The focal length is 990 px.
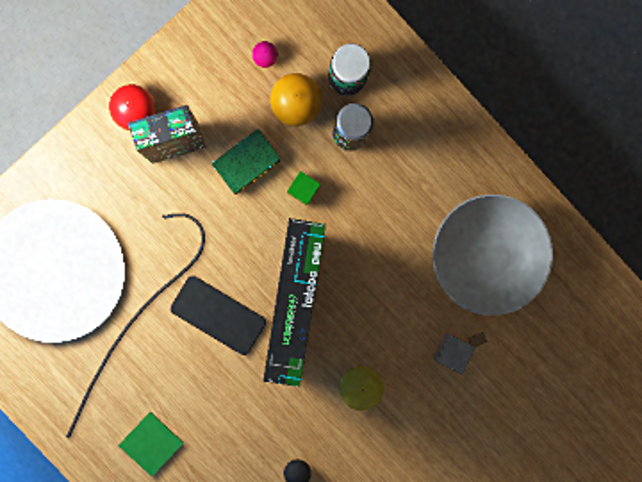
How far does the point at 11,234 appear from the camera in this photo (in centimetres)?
152.5

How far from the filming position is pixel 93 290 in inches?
60.30

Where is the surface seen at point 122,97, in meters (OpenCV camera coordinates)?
(-0.296, -0.213, 1.487)

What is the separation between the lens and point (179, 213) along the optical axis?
1541mm

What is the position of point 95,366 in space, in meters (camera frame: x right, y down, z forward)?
(-0.351, 0.196, 1.533)

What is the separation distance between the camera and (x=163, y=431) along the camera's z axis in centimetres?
152.4

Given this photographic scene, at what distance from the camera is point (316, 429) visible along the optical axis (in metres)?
1.54

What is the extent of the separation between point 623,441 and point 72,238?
3.032ft

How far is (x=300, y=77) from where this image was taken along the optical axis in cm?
149.6

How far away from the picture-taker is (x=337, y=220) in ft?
5.10

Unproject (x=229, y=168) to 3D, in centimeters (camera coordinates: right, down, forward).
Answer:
(-14.0, -11.0, 152.3)

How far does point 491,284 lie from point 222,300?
423 millimetres

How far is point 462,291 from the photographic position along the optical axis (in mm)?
1536

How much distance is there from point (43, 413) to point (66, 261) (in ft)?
0.78

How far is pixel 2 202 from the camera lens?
1.54m

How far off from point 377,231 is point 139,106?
408 millimetres
